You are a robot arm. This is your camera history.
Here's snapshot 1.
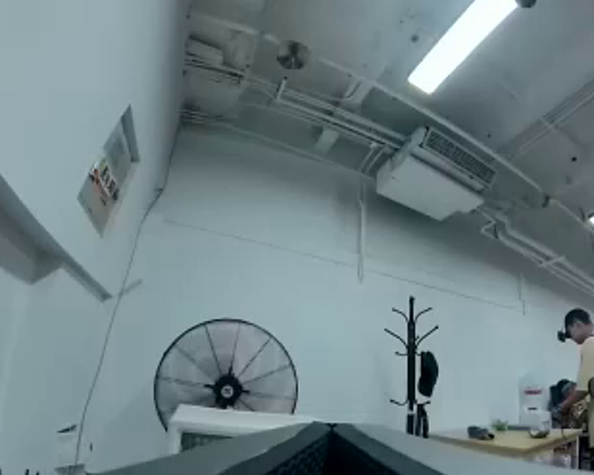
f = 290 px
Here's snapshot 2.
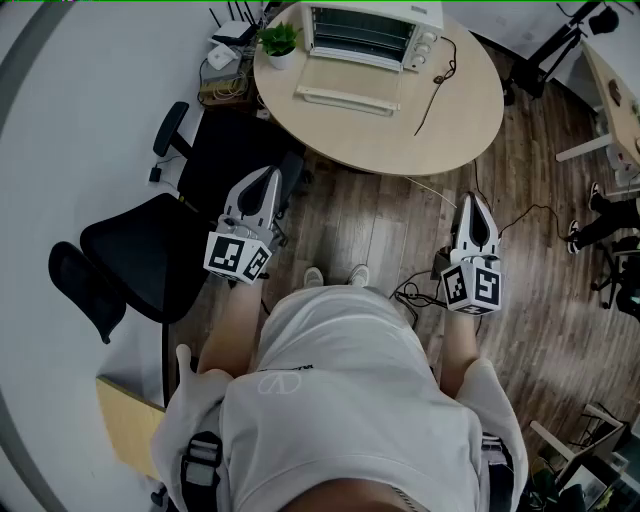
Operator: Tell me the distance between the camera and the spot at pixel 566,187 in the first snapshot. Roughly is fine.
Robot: 2.7 m.
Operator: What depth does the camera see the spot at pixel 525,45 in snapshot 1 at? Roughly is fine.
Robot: 1.6 m.
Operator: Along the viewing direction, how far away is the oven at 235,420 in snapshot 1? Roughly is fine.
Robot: 0.6 m.
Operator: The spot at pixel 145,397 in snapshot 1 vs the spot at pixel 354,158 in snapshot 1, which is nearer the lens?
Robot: The spot at pixel 145,397 in snapshot 1.
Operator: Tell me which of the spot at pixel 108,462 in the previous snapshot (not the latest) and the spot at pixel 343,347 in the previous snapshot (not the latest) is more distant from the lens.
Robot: The spot at pixel 343,347 in the previous snapshot (not the latest).
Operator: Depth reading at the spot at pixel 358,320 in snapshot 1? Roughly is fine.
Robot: 2.3 m.
